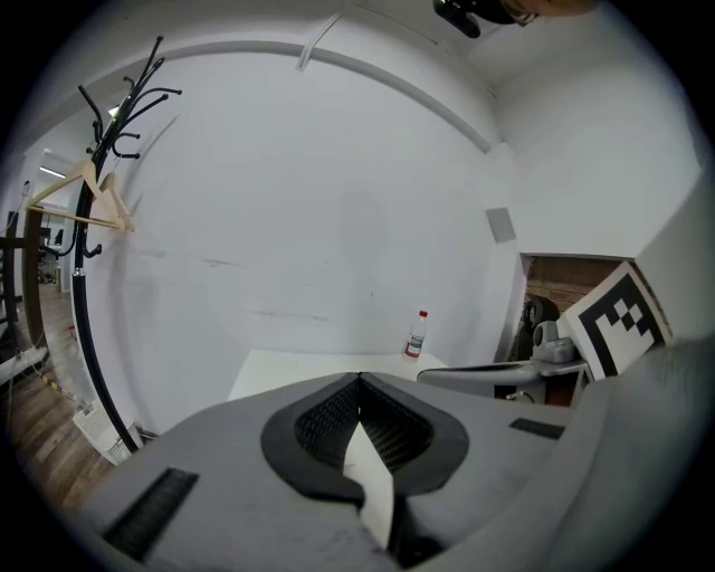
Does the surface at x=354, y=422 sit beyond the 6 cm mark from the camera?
yes
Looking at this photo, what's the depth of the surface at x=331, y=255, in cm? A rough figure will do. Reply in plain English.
In camera coordinates, the surface at x=331, y=255 has a depth of 61 cm.
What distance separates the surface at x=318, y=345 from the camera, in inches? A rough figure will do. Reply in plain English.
Along the camera's viewing axis, the surface at x=318, y=345 is 25 in out.
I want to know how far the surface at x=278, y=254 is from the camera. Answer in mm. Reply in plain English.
The surface at x=278, y=254 is at a depth of 555 mm.
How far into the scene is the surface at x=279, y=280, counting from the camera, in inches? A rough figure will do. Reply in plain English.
The surface at x=279, y=280 lies at roughly 22 in from the camera.
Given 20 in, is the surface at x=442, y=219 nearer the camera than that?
no
